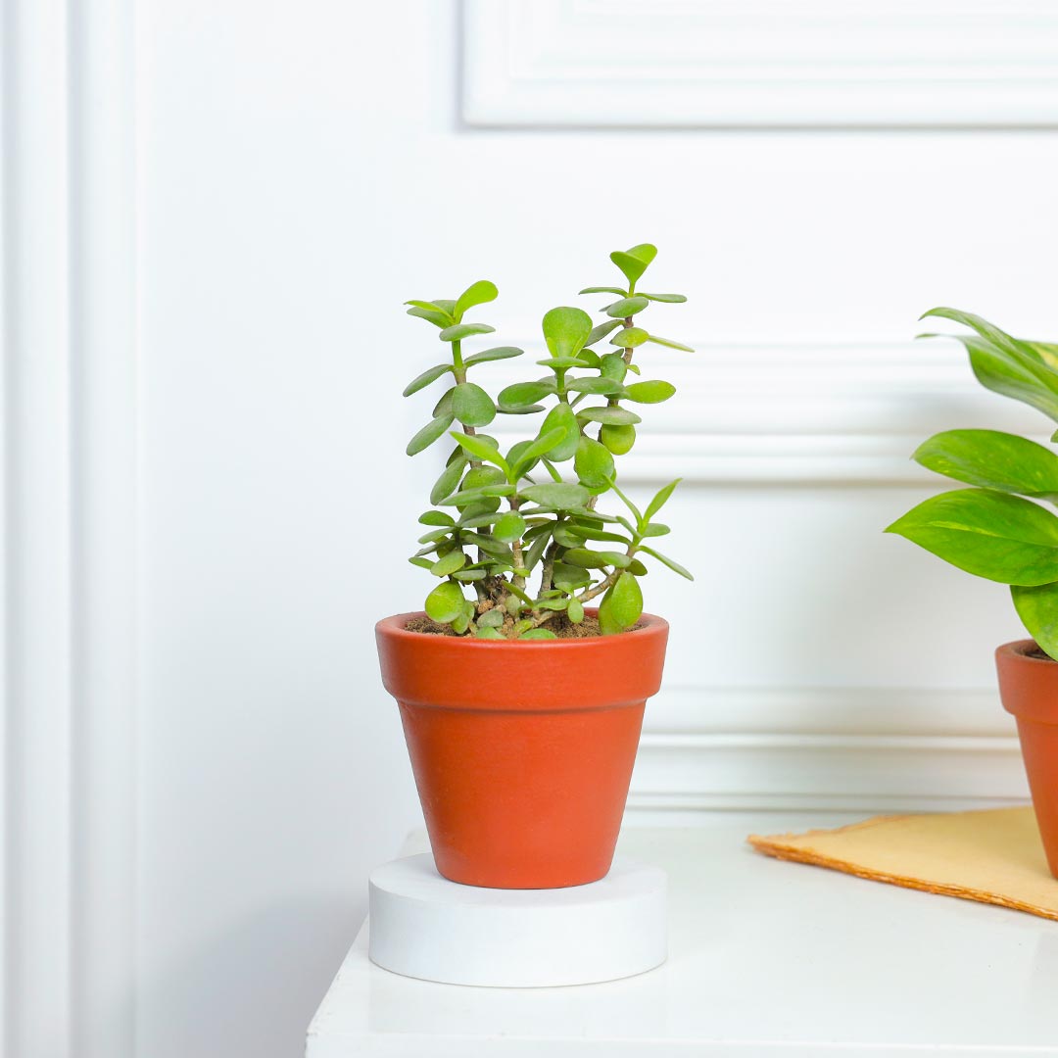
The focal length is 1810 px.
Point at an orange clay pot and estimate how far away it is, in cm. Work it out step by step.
Pixel: (523, 745)
Endpoints: (502, 643), (548, 888)
Size in pixels = √((548 - 502)² + (888 - 643)²) = 249 px
Physical size ≈ 9.4 cm
Depth = focal length · physical size / size in pixels = 1810 · 9.4 / 249 = 68.3 cm
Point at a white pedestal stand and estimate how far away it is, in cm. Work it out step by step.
Pixel: (516, 928)
Endpoints: (370, 926), (666, 930)
Size in pixels = √((666 - 370)² + (930 - 926)²) = 296 px
Physical size ≈ 10.9 cm
Depth = focal length · physical size / size in pixels = 1810 · 10.9 / 296 = 66.7 cm
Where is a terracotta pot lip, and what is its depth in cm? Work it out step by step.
Pixel: (474, 643)
Endpoints: (377, 632), (664, 632)
Size in pixels = 664 - 377 = 287 px
Physical size ≈ 11.1 cm
Depth = focal length · physical size / size in pixels = 1810 · 11.1 / 287 = 70.0 cm
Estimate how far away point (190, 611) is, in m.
0.904
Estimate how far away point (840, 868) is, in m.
0.794
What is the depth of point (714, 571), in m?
0.903
